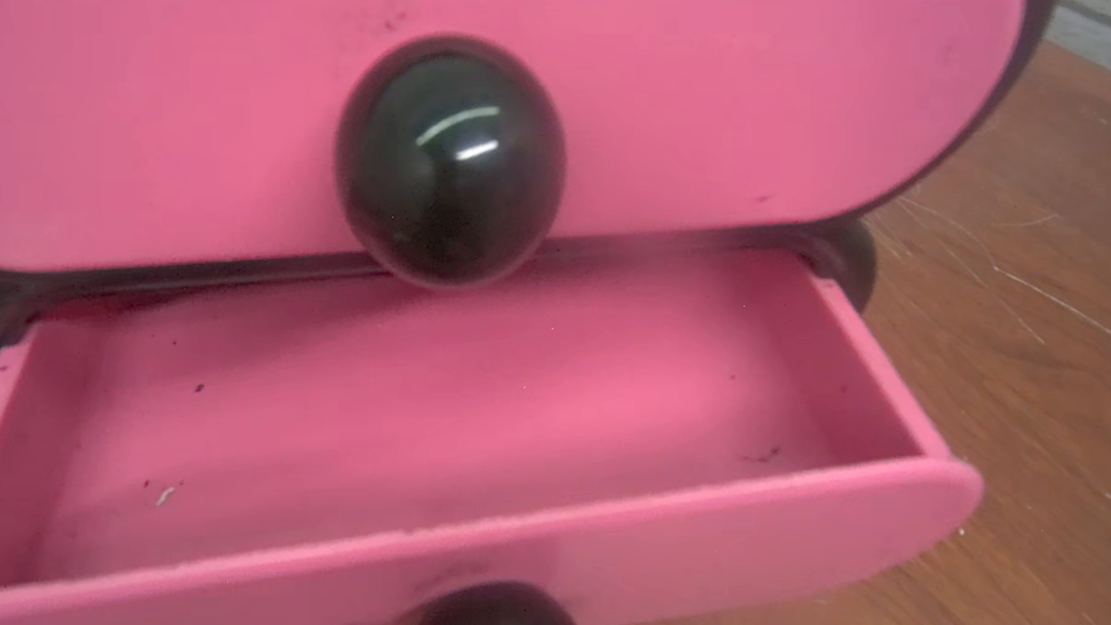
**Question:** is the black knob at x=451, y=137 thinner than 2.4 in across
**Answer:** yep

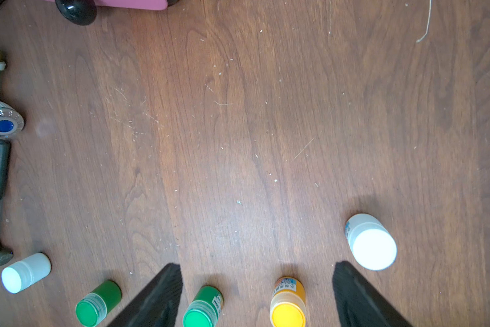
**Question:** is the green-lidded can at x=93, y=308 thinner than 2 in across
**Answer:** yep

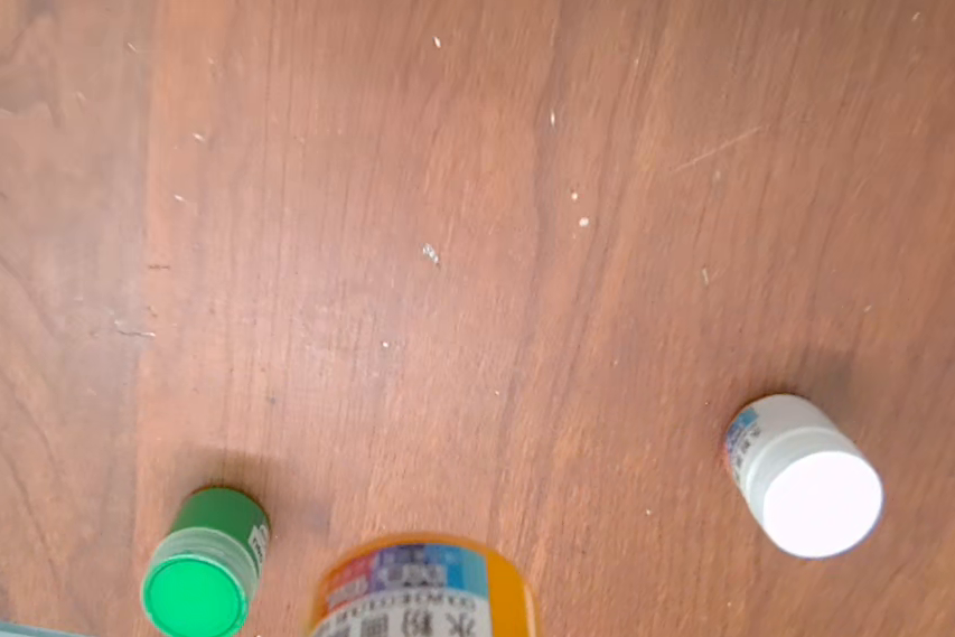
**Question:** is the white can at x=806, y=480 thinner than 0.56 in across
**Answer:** nope

